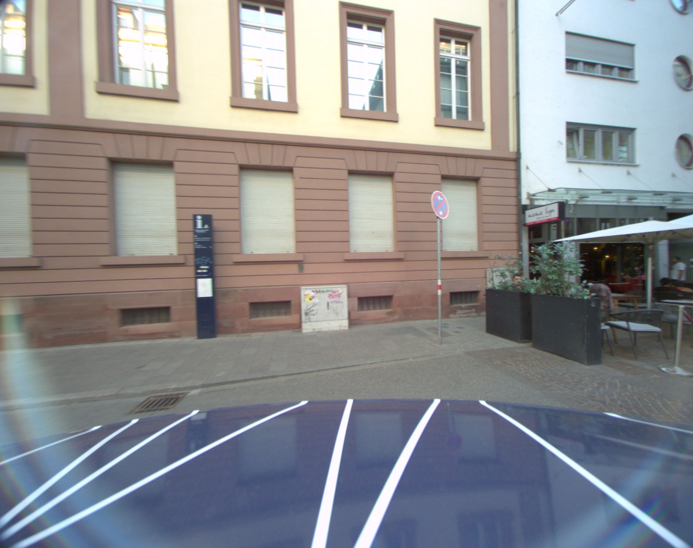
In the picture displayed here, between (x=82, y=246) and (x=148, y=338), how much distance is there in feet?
7.78

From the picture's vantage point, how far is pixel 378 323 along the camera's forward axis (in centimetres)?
682

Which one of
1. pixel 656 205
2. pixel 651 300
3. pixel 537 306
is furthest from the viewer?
pixel 656 205

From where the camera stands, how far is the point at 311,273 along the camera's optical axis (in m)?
6.52

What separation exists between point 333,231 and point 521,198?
5.62 metres

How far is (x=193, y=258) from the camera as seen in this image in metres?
5.76

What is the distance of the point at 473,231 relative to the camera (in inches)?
299

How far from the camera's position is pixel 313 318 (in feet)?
20.1

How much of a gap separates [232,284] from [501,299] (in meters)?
5.97

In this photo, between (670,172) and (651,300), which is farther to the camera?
(670,172)

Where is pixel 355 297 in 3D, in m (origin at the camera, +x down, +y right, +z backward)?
(0.61, 0.25, -6.71)

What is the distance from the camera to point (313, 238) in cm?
650

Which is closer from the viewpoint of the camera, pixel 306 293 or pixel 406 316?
pixel 306 293

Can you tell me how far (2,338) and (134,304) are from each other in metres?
2.61

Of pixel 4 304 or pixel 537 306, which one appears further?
pixel 4 304

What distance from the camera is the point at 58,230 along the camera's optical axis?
5.48 m

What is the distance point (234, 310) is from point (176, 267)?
63.0 inches

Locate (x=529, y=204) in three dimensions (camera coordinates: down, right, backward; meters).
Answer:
(-2.11, 5.59, -7.73)

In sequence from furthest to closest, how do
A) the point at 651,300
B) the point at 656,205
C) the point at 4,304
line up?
the point at 656,205, the point at 651,300, the point at 4,304

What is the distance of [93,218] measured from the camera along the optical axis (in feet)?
18.4

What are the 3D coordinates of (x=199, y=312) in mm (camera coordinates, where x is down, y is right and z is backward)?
(857, -3265, -5792)

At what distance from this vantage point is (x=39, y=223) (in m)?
5.43

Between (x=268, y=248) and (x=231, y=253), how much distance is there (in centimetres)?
85
